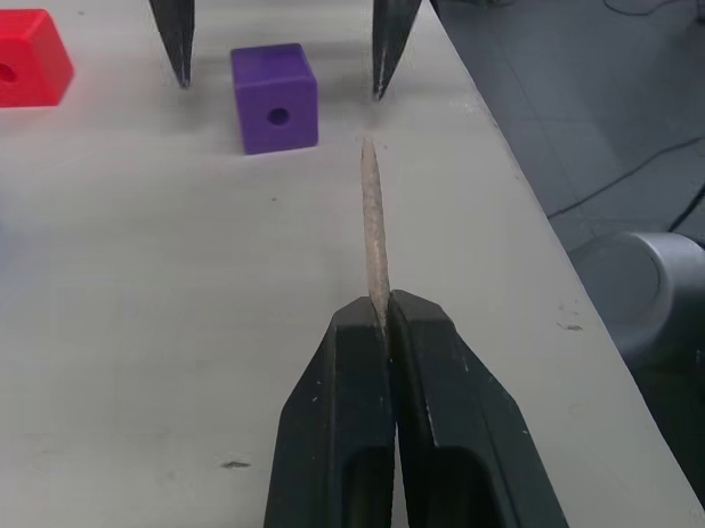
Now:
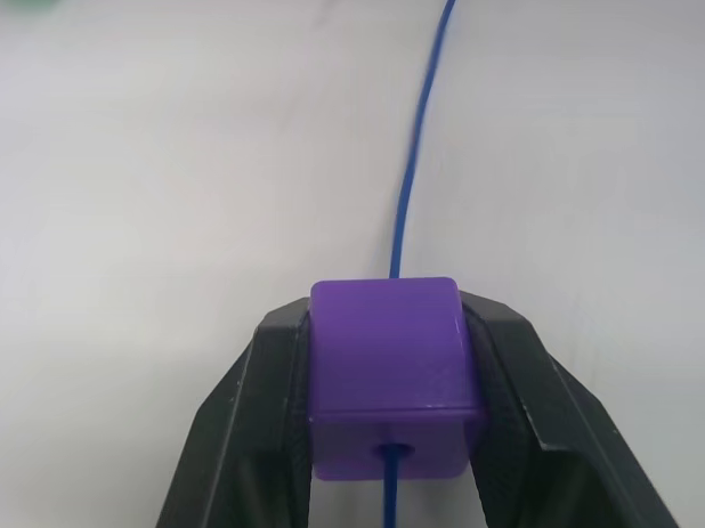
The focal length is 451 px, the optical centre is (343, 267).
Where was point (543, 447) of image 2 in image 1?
on the gripper
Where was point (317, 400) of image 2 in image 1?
moved
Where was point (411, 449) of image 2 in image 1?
on the gripper
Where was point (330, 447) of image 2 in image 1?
on the gripper
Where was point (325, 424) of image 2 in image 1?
on the gripper
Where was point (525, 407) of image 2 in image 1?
on the gripper
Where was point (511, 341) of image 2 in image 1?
on the gripper
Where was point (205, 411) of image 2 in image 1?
on the gripper
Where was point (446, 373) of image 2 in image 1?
moved
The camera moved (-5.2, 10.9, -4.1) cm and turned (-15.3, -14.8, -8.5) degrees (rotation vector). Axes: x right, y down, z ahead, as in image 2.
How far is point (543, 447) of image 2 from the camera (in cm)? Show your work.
In image 1: it moves with the camera, so can't triangulate
Depth ≈ 5.7 cm
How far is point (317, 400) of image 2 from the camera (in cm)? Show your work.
In image 1: it moved, so can't triangulate
Depth ≈ 7.4 cm
